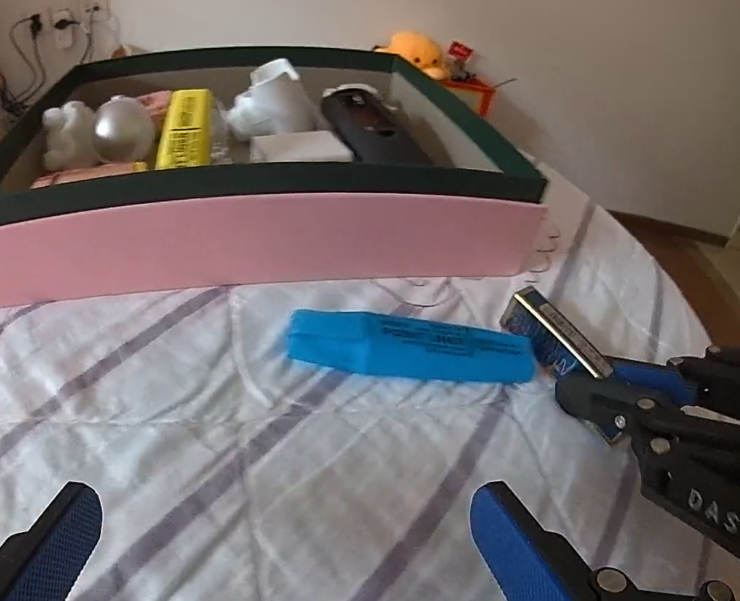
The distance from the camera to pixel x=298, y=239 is 7.4 in.
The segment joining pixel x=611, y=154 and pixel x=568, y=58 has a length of 20.8 in.
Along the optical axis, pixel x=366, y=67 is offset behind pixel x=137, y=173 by 8.2 in.
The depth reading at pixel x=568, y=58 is 52.9 in.
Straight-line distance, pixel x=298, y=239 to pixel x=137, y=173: 2.8 in.
